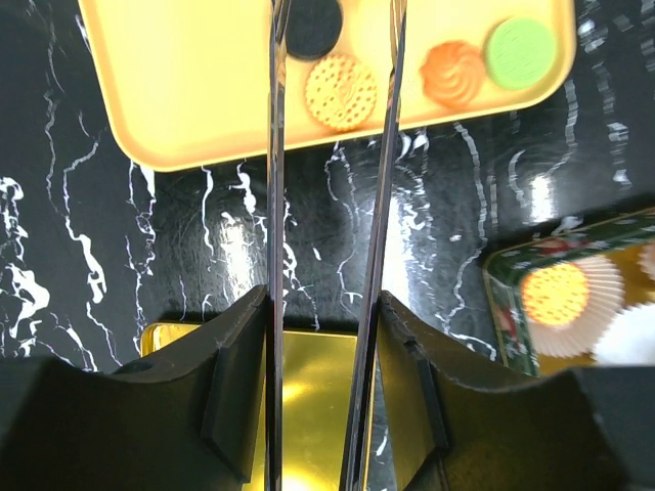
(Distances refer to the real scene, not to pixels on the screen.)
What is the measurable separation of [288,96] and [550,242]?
20.6cm

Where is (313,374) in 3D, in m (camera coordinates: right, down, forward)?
(-0.012, 0.097, 0.308)

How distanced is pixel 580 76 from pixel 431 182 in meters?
0.123

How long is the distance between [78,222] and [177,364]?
0.266m

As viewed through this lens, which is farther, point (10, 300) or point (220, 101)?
point (10, 300)

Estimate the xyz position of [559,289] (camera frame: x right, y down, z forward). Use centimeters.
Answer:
(16.1, 2.9, 27.7)

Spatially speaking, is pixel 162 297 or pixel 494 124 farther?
pixel 162 297

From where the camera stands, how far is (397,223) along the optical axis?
0.947ft

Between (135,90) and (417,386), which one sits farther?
(135,90)

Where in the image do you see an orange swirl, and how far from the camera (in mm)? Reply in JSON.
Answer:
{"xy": [452, 75], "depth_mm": 256}

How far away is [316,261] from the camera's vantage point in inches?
11.59

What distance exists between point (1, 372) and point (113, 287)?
0.981ft

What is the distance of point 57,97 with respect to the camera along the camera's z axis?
0.275m

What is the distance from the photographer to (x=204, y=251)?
293 millimetres

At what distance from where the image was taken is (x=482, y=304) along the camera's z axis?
299 mm

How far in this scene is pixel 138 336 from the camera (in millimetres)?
306

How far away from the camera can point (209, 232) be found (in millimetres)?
291

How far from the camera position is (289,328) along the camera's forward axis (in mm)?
303
